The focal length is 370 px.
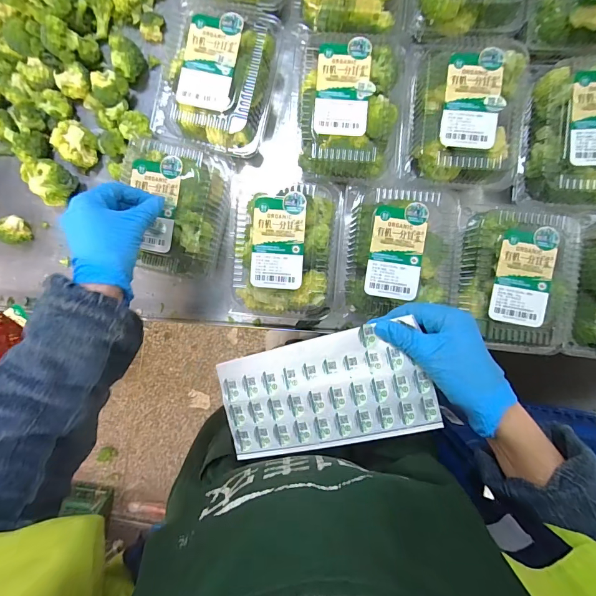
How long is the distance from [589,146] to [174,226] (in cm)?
48.1

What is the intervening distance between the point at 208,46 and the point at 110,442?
1.489 m

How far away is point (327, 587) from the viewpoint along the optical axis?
173 millimetres

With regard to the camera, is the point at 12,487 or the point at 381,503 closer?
the point at 381,503

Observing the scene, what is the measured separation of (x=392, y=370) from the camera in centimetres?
36.0

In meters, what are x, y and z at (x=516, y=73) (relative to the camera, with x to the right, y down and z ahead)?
(0.258, -0.264, 0.436)

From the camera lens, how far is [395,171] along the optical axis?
48.1cm

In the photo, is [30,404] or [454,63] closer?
[30,404]

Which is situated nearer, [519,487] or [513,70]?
[519,487]

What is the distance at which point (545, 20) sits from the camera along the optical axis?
450mm

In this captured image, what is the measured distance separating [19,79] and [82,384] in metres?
0.483

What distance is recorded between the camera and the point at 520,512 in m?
0.295

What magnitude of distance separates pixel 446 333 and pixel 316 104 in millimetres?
297

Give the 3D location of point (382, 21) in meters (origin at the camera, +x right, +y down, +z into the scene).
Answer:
(0.106, -0.348, 0.466)

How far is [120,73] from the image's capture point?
51.5cm

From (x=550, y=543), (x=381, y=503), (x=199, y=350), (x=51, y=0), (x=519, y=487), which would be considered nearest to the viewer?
(x=381, y=503)

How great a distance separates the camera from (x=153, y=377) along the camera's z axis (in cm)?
144.9

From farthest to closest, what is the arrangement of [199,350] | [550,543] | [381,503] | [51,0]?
[199,350] → [51,0] → [550,543] → [381,503]

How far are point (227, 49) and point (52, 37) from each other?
251 mm

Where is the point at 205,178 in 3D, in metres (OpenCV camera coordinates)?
(-0.113, -0.146, 0.452)

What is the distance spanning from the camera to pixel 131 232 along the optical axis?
1.148ft

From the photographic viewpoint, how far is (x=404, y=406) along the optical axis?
1.184 feet

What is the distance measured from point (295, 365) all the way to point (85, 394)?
0.186 meters
